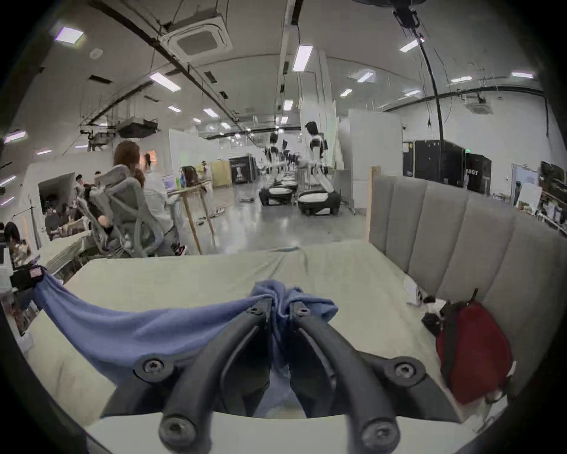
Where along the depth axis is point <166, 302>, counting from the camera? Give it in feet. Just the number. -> 1.5
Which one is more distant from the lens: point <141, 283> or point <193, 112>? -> point <193, 112>
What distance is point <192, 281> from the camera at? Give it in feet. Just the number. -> 1.9
